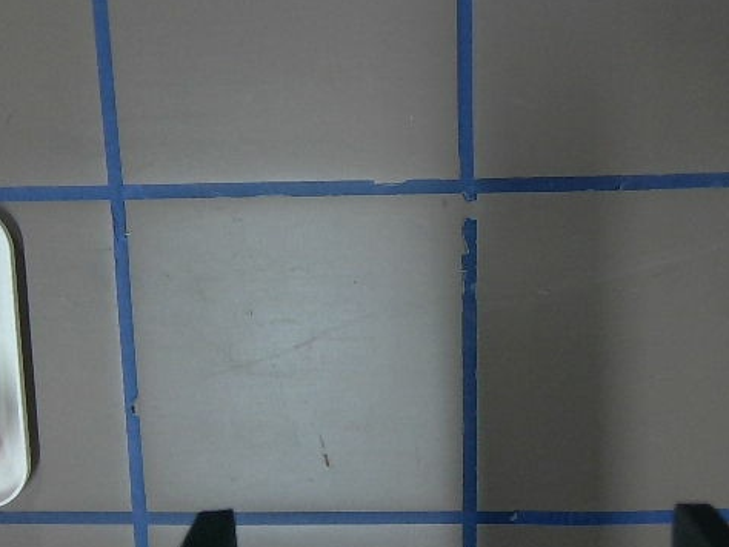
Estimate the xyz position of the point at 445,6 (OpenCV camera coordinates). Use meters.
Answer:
(0.052, -0.173, 0.458)

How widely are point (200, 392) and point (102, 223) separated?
0.136 meters

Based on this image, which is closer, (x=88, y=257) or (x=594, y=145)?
(x=594, y=145)

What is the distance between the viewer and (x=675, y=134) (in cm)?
46.1

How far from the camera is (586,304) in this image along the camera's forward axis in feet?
1.589

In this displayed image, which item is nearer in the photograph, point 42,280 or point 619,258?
point 619,258

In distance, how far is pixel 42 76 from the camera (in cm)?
48.4

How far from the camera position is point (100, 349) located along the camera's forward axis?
51.4 centimetres

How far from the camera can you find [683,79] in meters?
0.455

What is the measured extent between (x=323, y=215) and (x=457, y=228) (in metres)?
0.091

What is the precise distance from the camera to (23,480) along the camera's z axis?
1.726 ft

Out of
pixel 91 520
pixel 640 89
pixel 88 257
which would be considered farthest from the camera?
pixel 91 520

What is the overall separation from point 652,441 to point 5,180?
485 mm

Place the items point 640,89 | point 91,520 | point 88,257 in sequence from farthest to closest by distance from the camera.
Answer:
1. point 91,520
2. point 88,257
3. point 640,89

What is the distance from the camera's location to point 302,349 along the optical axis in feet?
1.653

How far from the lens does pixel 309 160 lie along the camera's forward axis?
18.94 inches

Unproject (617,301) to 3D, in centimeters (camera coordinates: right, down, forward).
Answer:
(17.3, 2.0, 48.2)

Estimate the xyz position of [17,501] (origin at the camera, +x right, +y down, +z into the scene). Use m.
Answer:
(-0.255, 0.169, 0.539)

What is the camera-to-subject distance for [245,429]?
0.517 m

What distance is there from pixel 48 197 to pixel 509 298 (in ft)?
1.063

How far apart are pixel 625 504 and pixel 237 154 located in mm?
368

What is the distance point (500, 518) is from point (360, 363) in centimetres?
15.3
